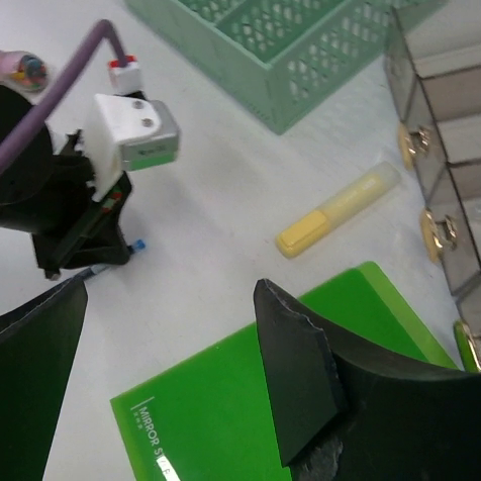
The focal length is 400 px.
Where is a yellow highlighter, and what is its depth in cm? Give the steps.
Pixel: (382, 177)
Edge pixels: (280, 251), (394, 169)
Size in the image = √((394 − 280)² + (251 − 169)²) = 140 px
Physical size ≈ 12.1 cm
Distance = focal length × physical size ÷ size in the image = 400 × 12.1 ÷ 140 = 34.6 cm
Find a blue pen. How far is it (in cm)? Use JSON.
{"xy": [135, 248], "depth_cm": 39.3}
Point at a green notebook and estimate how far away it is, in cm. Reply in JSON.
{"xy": [193, 424], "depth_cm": 31.3}
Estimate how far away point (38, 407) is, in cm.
10.5
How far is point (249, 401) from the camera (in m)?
0.308
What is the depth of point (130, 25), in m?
0.538
